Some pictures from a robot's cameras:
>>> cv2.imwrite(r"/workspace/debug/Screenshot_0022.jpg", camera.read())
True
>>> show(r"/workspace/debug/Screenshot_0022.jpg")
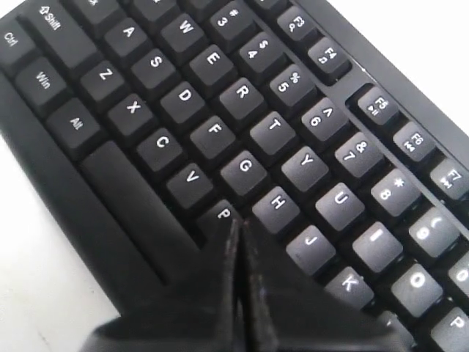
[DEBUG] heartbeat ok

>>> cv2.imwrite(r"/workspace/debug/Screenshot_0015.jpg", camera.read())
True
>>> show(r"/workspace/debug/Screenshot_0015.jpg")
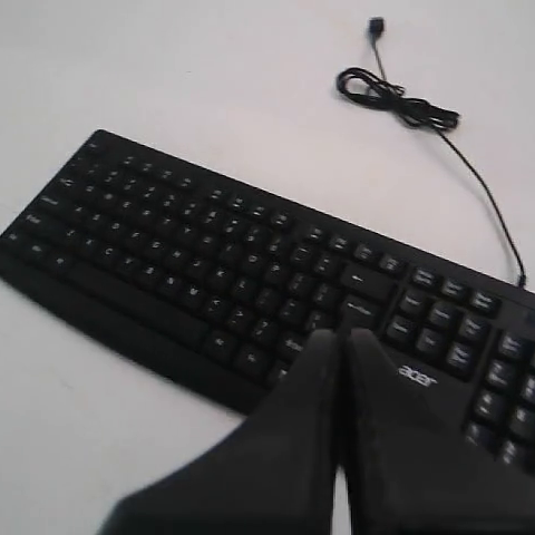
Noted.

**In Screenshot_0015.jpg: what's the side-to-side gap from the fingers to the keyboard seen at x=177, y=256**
10.7 cm to the left

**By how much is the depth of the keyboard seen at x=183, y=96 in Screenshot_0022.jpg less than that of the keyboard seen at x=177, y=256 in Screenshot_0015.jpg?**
23.6 cm

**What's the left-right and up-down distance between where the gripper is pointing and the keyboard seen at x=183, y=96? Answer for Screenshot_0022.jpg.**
2.2 cm to the left, then 4.7 cm up

